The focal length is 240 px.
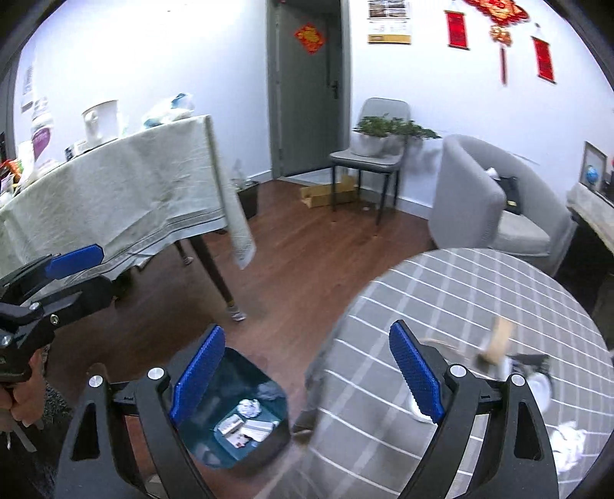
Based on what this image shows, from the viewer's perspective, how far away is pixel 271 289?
1.018 meters

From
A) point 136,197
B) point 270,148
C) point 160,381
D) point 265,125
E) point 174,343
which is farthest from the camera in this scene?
point 270,148

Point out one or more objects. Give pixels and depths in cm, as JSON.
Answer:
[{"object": "tabletop", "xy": [479, 284], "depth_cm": 25.9}, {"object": "bin", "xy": [235, 415], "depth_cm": 55.0}]

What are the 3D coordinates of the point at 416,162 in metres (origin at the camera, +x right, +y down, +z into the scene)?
(0.768, -0.672, 1.427)

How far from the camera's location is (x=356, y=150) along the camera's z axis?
51.72 inches

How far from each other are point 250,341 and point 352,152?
1221 mm

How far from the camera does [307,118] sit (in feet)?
7.289

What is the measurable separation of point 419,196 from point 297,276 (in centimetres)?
110.7

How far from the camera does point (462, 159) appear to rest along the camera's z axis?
773 millimetres

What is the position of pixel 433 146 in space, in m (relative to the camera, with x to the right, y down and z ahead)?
(0.850, -0.753, 1.289)

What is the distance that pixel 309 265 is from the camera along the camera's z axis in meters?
1.157

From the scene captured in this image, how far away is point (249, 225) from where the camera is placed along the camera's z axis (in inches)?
59.94

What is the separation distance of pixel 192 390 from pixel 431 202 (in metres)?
1.768

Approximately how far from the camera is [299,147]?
2.354 metres

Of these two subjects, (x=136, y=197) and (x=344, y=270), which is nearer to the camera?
(x=136, y=197)

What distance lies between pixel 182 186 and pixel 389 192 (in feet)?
5.020

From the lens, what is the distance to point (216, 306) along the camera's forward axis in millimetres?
936

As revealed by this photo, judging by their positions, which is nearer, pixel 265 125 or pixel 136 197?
pixel 136 197
